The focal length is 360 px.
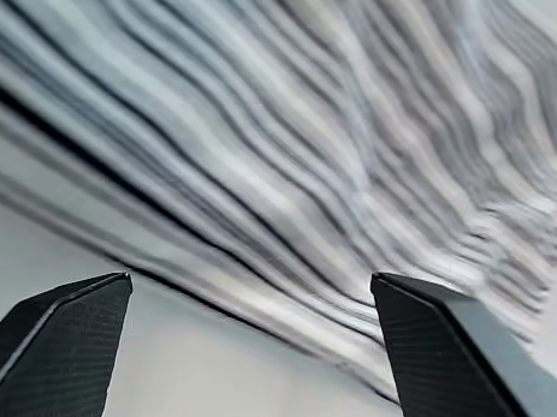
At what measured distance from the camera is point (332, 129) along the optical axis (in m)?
0.15

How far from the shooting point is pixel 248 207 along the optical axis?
5.24 inches

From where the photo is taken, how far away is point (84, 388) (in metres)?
0.07

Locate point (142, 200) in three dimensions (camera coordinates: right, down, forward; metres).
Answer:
(-0.043, -0.003, 0.115)

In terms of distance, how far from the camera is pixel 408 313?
79 millimetres

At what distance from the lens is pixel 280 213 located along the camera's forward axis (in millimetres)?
140

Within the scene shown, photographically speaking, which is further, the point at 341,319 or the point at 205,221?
the point at 341,319

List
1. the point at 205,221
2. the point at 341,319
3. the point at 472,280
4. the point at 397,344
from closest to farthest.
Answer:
the point at 397,344
the point at 205,221
the point at 341,319
the point at 472,280

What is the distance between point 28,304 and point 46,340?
0.01 metres

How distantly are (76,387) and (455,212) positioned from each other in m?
0.20

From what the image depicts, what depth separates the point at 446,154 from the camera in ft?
0.65

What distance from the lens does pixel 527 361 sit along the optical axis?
0.185 ft

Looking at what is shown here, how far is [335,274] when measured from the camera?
6.30 inches

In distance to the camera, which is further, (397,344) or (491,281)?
(491,281)

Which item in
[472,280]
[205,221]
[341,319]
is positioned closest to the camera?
[205,221]

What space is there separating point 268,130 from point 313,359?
0.10m

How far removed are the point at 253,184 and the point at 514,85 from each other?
17.8 cm

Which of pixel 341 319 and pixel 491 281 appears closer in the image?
pixel 341 319

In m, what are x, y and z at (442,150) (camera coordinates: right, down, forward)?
(0.083, -0.028, 0.197)

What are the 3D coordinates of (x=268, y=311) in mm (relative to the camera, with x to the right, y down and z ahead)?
(-4, 43, 147)

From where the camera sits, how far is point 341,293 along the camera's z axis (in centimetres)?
16.3

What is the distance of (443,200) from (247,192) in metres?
0.12

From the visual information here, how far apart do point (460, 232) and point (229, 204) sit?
0.14 m
